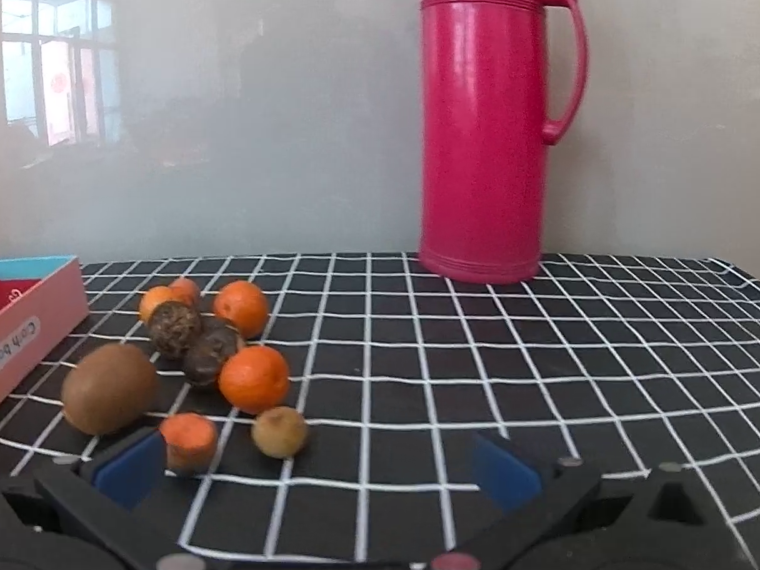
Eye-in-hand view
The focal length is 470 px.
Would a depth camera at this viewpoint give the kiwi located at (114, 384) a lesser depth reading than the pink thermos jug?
yes
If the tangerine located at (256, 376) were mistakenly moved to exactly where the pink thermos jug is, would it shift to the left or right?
right
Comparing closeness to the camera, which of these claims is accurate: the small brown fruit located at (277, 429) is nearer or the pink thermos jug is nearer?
the small brown fruit is nearer
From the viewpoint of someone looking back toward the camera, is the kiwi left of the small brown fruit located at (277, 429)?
no
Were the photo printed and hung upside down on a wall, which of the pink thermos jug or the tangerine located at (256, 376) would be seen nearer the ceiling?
the tangerine
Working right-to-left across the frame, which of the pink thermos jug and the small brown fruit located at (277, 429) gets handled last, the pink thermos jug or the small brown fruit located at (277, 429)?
the small brown fruit
